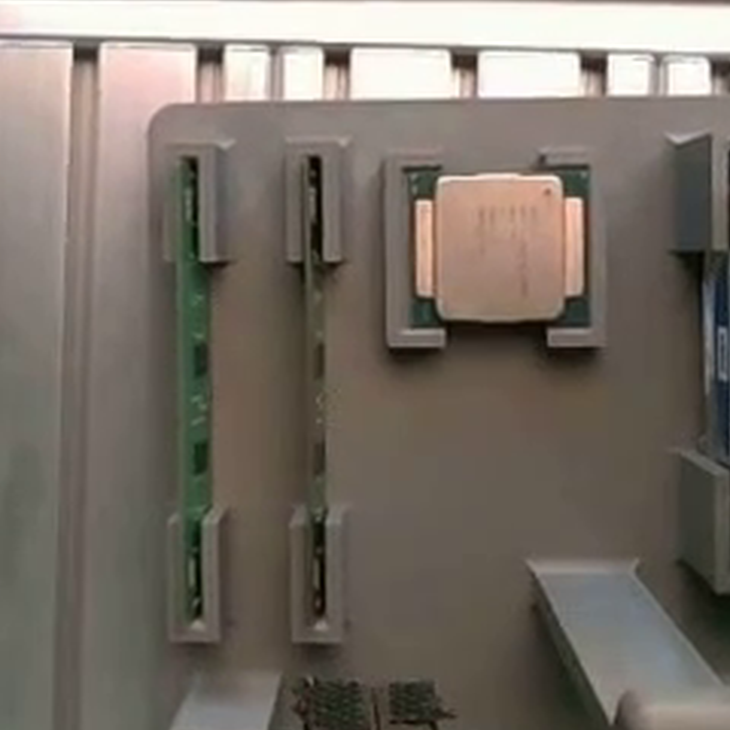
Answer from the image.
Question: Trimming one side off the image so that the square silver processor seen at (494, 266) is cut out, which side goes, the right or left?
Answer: right

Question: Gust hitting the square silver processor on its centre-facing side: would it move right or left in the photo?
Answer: right

